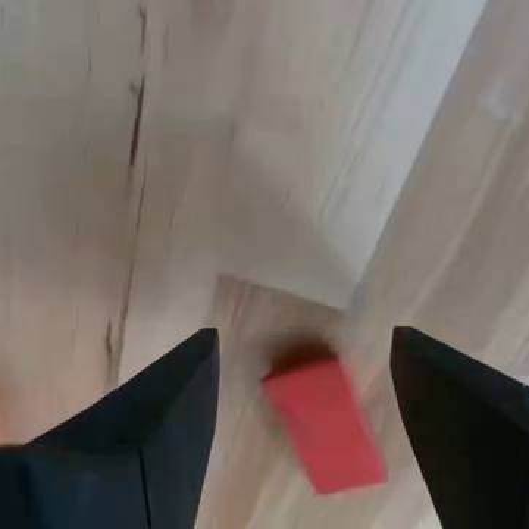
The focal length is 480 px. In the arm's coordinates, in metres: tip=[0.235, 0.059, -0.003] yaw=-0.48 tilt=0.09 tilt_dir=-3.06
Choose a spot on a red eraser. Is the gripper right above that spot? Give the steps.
Red eraser: at (324, 423)
Spot straight below the gripper: (311, 326)
Gap right in the picture ≈ 0.005 m
Gap up in the picture ≈ -0.027 m
Picture right, in the arm's axes = (cos(yaw), sin(yaw)) = (cos(-0.48), sin(-0.48)) = (0.887, -0.462)
Picture up, in the arm's axes = (-sin(yaw), cos(yaw)) = (0.462, 0.887)
Move = gap right * picture right + gap up * picture up = 0.005 * (0.887, -0.462) + (-0.027) * (0.462, 0.887) = (-0.008, -0.026) m
Target = tip + move = (0.235, 0.059) + (-0.008, -0.026) = (0.227, 0.033) m
Length of the move = sqrt((-0.008)^2 + (-0.026)^2) = 0.027 m
Lined up (within 0.02 m)? 0.027 >= 0.02, so no
